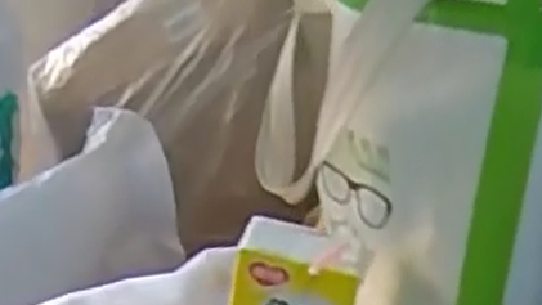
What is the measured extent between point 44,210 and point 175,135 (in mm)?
227

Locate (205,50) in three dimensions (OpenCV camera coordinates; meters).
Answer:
(-0.070, -0.108, 1.109)

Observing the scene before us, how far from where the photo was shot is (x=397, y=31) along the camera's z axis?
0.514m

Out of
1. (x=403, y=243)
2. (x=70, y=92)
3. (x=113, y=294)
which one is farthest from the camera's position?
(x=70, y=92)

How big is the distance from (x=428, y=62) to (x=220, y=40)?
61.2cm

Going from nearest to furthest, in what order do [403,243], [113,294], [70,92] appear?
1. [403,243]
2. [113,294]
3. [70,92]

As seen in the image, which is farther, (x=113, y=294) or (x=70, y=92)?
(x=70, y=92)

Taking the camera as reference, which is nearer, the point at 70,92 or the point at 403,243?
the point at 403,243

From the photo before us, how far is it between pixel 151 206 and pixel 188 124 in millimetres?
160

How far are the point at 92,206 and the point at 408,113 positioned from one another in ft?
1.560

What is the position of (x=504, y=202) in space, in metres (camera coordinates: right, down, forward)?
(0.117, 0.025, 0.520)

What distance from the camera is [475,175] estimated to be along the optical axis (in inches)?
20.50

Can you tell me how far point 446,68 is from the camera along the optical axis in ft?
1.662

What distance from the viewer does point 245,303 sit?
0.549 meters

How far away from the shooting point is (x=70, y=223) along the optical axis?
948 millimetres

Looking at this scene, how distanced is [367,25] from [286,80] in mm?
73

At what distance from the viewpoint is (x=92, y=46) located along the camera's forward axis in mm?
1135

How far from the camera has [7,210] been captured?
0.917m

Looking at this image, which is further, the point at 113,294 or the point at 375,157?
the point at 113,294

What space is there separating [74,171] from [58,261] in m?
0.122

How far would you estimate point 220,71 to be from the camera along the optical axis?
3.590 ft

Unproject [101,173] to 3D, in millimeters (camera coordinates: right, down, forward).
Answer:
(-152, 18, 919)

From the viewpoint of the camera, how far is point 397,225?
557 millimetres
